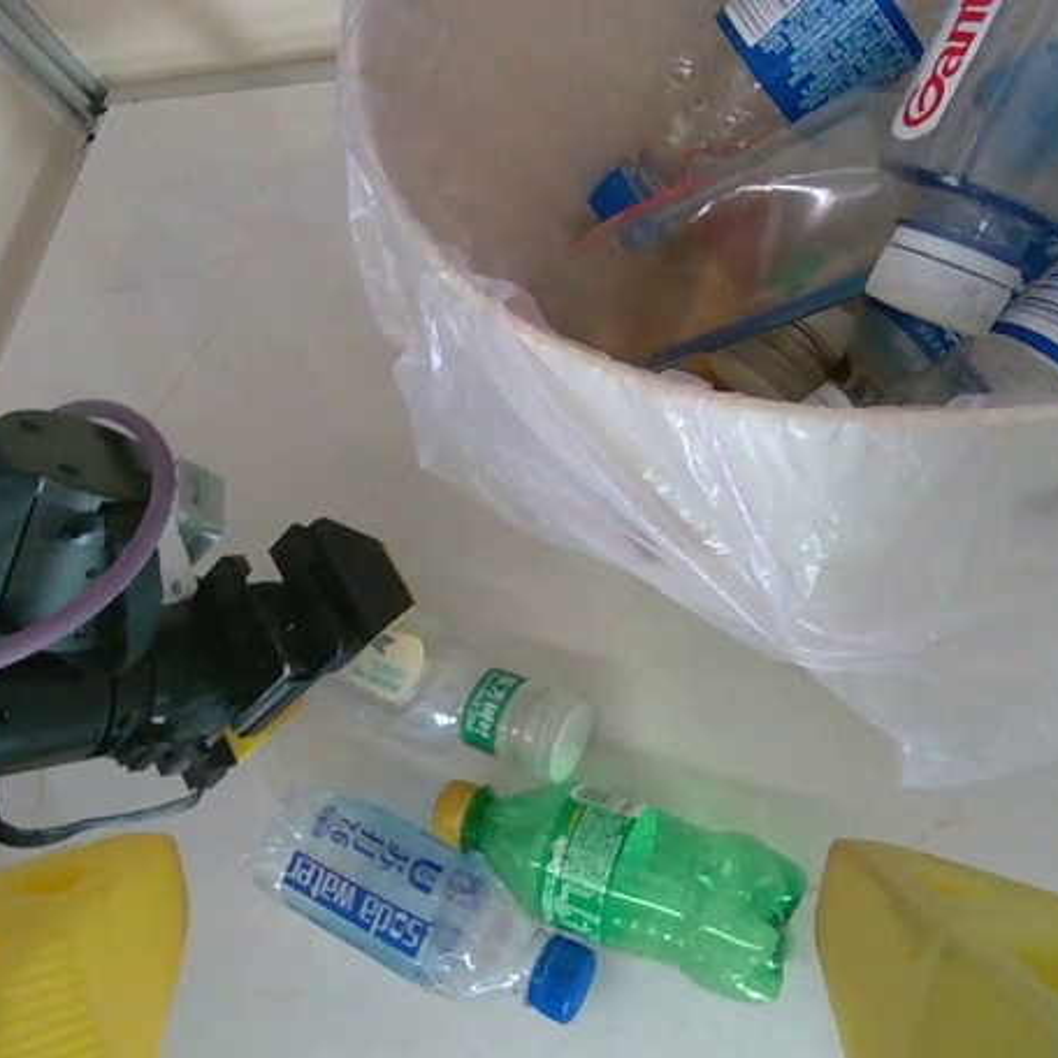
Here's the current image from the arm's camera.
To stack the green bottle near (616, 871) on top of the red-lettered label near (945, 68), which way across the picture must the green bottle near (616, 871) be moved, right or left?
[A] right
[B] left
A
Which horizontal direction in the camera image points from the blue label near (810, 52) toward the green bottle near (616, 871): left or right?
[A] left
[B] right
A
Assuming the red-lettered label near (945, 68) and the green bottle near (616, 871) were identical in real size, which would cover fewer pixels, the green bottle near (616, 871) or the red-lettered label near (945, 68)?
[A] the green bottle
[B] the red-lettered label
A
If you scatter-plot the objects' pixel coordinates on matplotlib's default y-up axes without inverting them, which of the green bottle near (616, 871) or the blue label near (810, 52) is plotted lower?
[A] the green bottle
[B] the blue label
B
For someone behind the camera facing the same way, is the red-lettered label near (945, 68) on their right-hand side?
[A] no
[B] yes
B
If this photo were flipped upside down, would the green bottle near (616, 871) appear below the red-lettered label near (945, 68)?
[A] no
[B] yes
A
